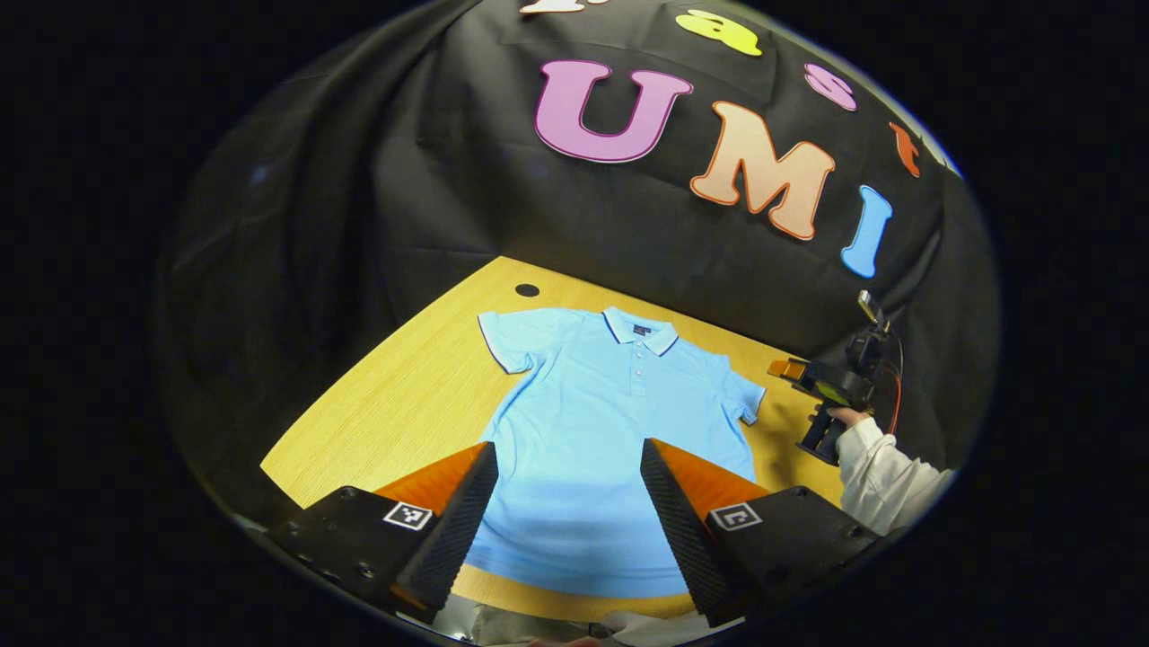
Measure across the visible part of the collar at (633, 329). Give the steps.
Physical size ≈ 14.5 cm
Edges: (605, 320), (674, 342)
Size in pixels = sqrt((674 - 605)^2 + (342 - 320)^2) = 72 px
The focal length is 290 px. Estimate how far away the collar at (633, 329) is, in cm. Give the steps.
Distance = focal length * physical size / size in pixels = 290 * 14.5 / 72 = 58.4 cm
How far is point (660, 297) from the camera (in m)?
0.653
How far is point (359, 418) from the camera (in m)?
0.263
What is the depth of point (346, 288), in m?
0.571
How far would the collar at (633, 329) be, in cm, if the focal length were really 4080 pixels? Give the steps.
Distance = focal length * physical size / size in pixels = 4080 * 14.5 / 72 = 821.7 cm
